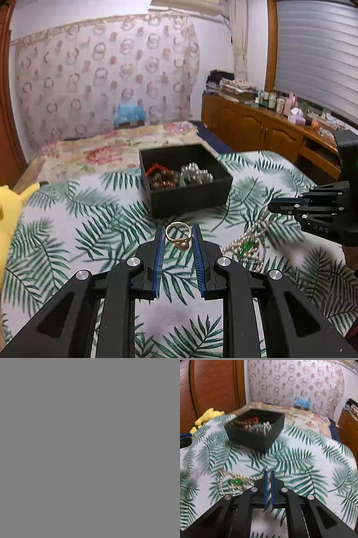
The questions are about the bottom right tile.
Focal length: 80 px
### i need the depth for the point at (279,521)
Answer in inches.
approx. 3.9in

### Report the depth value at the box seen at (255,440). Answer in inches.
approx. 7.0in

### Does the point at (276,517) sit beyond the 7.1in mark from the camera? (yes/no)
no

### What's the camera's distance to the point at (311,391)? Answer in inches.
approx. 53.7in

